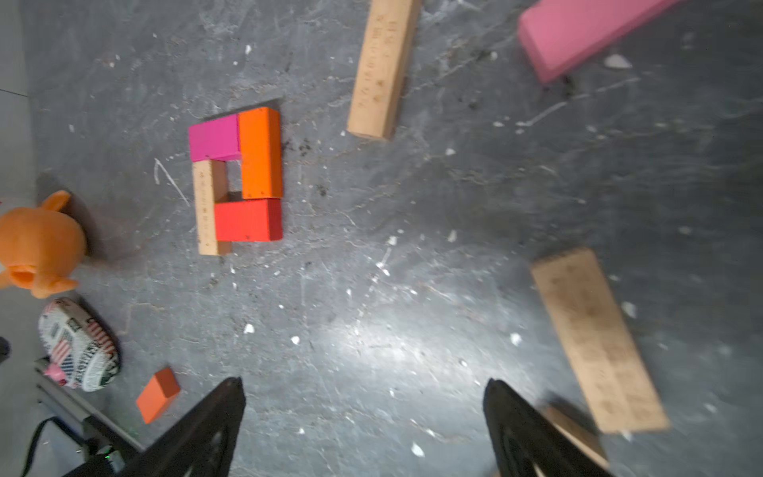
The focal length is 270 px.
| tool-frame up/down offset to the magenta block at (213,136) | 60 mm up |
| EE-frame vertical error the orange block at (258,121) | 72 mm up |
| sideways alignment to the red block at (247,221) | 94 mm to the left |
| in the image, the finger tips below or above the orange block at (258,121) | below |
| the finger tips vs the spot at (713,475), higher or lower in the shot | higher |
